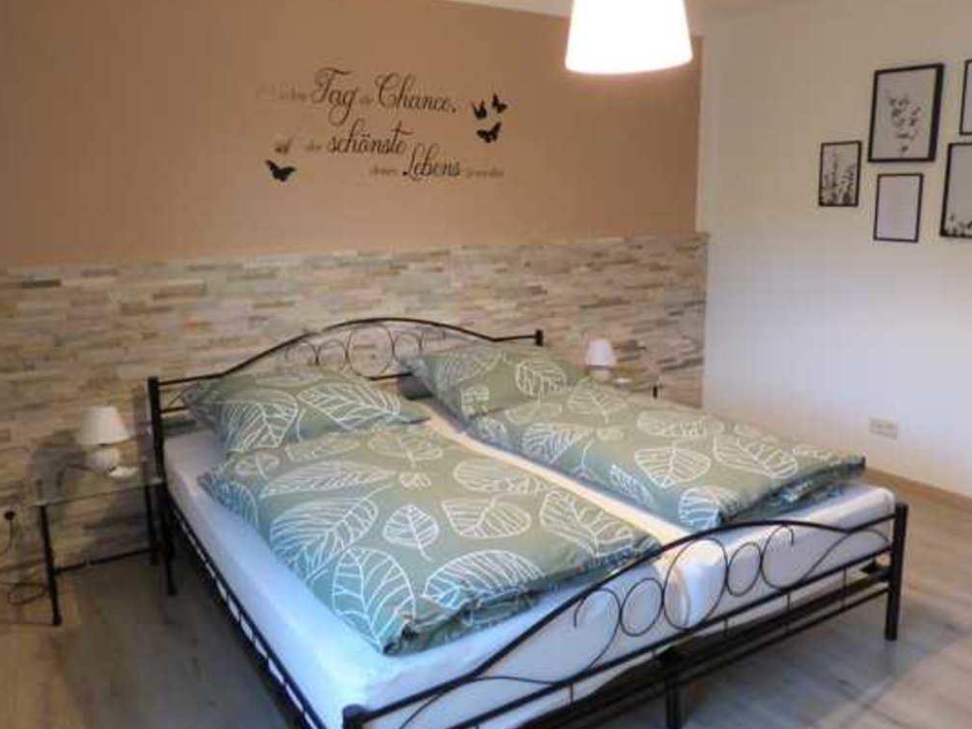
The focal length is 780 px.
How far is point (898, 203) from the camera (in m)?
3.720
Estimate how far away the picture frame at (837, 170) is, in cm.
394.7
